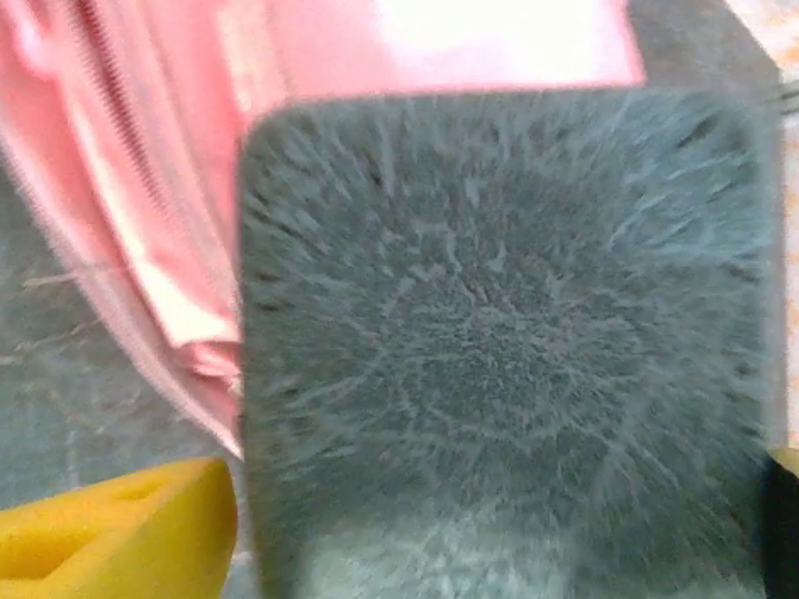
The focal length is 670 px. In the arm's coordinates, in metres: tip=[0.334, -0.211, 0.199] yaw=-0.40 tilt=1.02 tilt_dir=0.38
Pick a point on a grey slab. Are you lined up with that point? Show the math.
Grey slab: at (504, 374)
Going straight down, the gripper lands at: (488, 487)
Offset right in the image: about -0.010 m, after correcting for the viewing angle (in raw pixels, the point is right of the landing spot)
Offset up in the image: about 0.015 m
Image right, in the arm's axes = (cos(yaw), sin(yaw)) = (cos(-0.40), sin(-0.40)) = (0.921, -0.389)
Image up, in the arm's axes = (-sin(yaw), cos(yaw)) = (0.389, 0.921)
Move = offset right * image right + offset up * image up = -0.010 * (0.921, -0.389) + 0.015 * (0.389, 0.921) = (-0.003, 0.018) m
Goal = tip + move = (0.334, -0.211) + (-0.003, 0.018) = (0.331, -0.193) m
Length of the move = sqrt((-0.003)^2 + 0.018^2) = 0.018 m
Lined up (within 0.02 m)? 0.018 < 0.02, so yes
